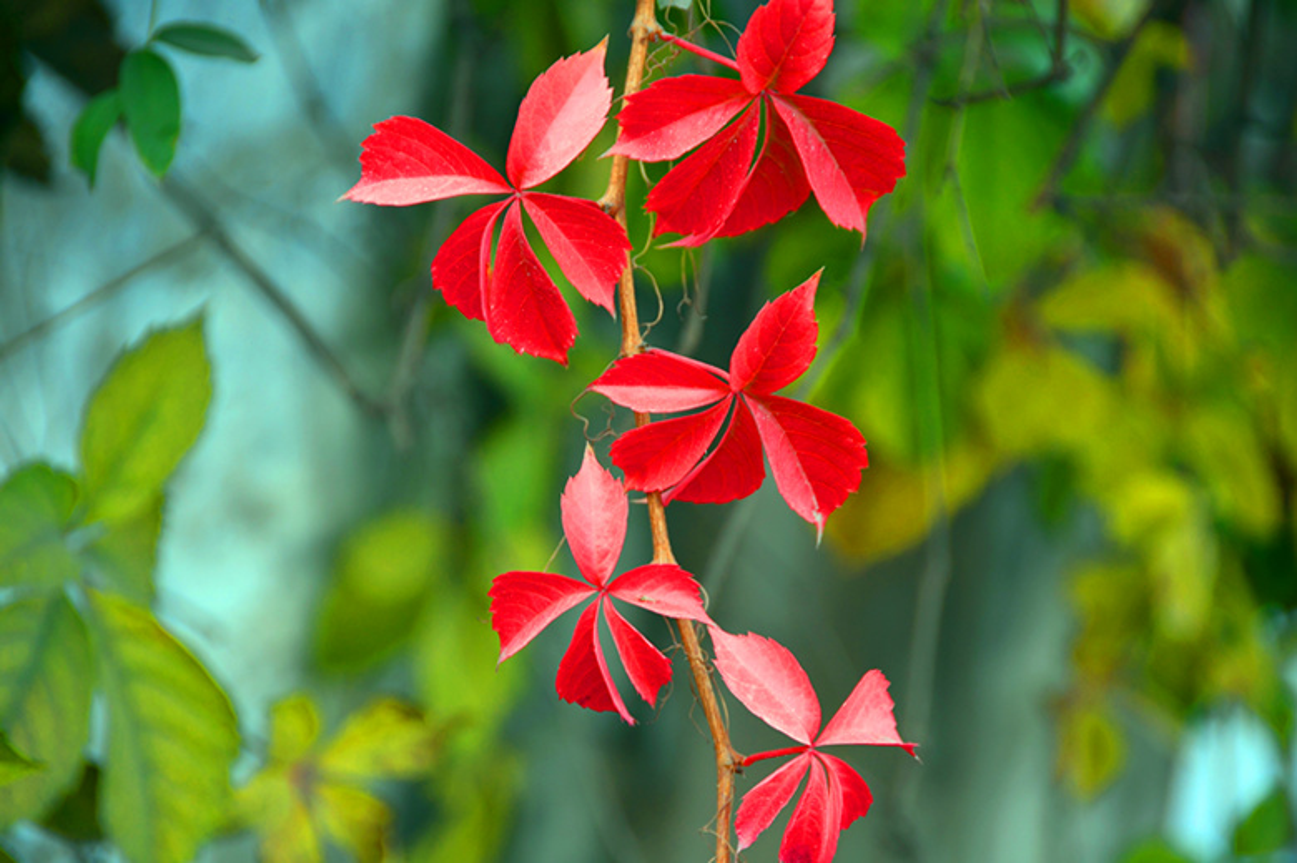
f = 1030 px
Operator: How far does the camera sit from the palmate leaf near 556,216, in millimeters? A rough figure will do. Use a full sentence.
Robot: The palmate leaf near 556,216 is at a depth of 243 mm.
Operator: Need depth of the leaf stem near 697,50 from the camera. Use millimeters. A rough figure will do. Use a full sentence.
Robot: As far as I can tell, the leaf stem near 697,50 is 248 mm from the camera.
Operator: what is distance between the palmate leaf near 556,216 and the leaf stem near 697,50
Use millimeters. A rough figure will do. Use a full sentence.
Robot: The palmate leaf near 556,216 and the leaf stem near 697,50 sit about 54 mm from each other.
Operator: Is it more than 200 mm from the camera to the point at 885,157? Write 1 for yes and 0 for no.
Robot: 1
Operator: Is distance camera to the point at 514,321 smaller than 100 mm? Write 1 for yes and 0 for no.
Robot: 0
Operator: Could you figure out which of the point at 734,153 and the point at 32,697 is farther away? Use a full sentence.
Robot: Between the point at 32,697 and the point at 734,153, the one that lies farther from the camera is the point at 32,697.
